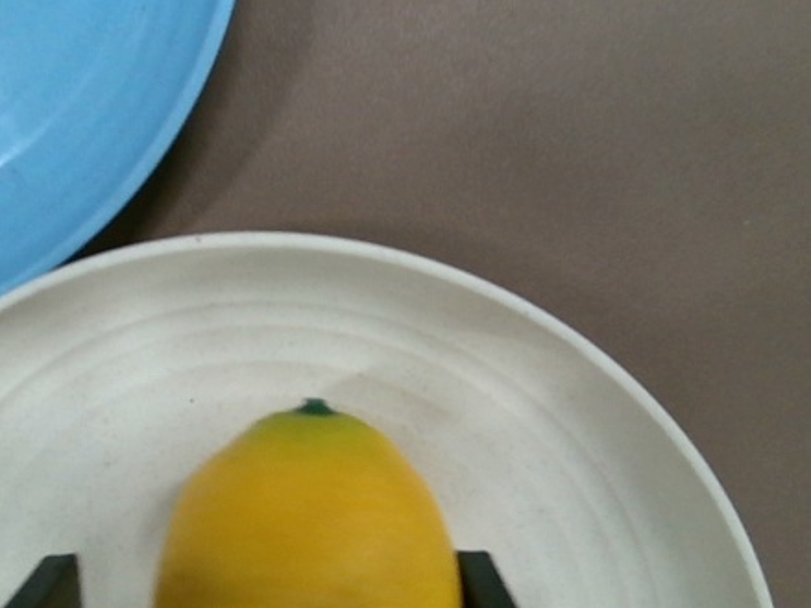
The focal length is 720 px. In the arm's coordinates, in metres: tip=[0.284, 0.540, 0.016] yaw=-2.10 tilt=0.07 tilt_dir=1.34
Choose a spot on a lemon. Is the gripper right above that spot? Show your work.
Lemon: pixel (307, 588)
Spot straight below the gripper: (267, 571)
Offset right in the image: about 0.012 m
Offset up in the image: about 0.017 m (as if seen from straight overhead; perspective puts the point's pixel below the landing spot)
Image right, in the arm's axes = (cos(yaw), sin(yaw)) = (cos(-2.10), sin(-2.10)) = (-0.505, -0.863)
Image up, in the arm's axes = (-sin(yaw), cos(yaw)) = (0.863, -0.505)
Move = offset right * image right + offset up * image up = 0.012 * (-0.505, -0.863) + 0.017 * (0.863, -0.505) = (0.009, -0.019) m
New position = tip + move = (0.284, 0.540) + (0.009, -0.019) = (0.293, 0.521) m
Length of the move = sqrt(0.009^2 + (-0.019)^2) = 0.021 m
Lined up (within 0.02 m)? 0.021 >= 0.02, so no
